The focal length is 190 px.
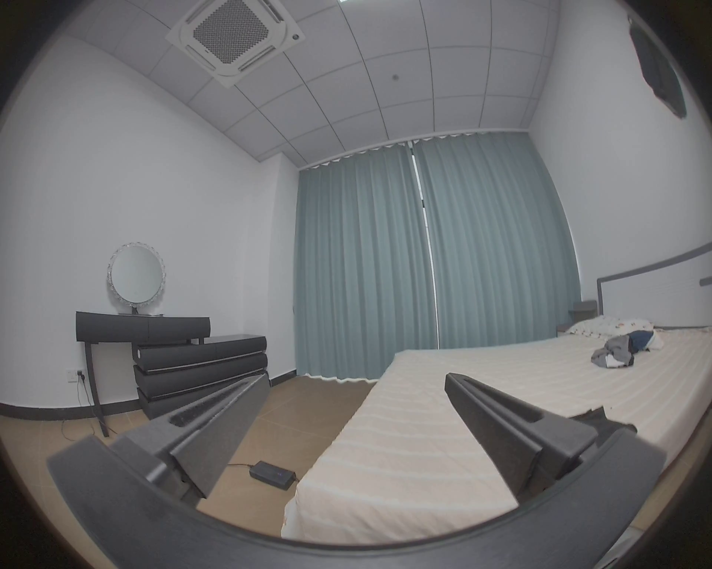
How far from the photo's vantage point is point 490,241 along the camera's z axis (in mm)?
1663

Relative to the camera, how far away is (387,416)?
543mm

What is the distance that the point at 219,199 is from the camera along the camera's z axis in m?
1.75

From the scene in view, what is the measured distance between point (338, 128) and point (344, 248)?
1.48 meters

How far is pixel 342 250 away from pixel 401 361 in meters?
1.40

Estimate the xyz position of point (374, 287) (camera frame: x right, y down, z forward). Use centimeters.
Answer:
(21.1, 2.3, 200.5)

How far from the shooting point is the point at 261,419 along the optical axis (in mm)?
1111

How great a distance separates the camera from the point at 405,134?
2.00 metres

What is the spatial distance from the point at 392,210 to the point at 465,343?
62.21 inches

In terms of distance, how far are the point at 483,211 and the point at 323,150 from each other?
6.991 feet

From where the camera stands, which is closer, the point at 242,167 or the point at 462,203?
the point at 462,203

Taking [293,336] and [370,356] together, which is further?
[293,336]

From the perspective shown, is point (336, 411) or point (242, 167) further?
point (242, 167)

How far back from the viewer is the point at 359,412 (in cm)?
58.3

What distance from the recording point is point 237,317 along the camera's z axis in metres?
1.93

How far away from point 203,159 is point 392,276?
2.42m

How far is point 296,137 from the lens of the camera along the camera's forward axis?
198.4 centimetres

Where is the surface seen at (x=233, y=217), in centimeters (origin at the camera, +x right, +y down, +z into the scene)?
(-140.3, -78.9, 194.3)

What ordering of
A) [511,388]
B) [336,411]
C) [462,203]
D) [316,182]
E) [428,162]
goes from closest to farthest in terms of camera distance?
[511,388] < [336,411] < [462,203] < [428,162] < [316,182]

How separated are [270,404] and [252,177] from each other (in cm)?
266.6

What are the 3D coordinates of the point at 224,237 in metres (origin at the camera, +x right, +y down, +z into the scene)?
(-1.420, -0.520, 1.834)

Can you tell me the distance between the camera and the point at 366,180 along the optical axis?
2209 mm

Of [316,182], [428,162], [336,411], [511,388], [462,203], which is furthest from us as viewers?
[316,182]
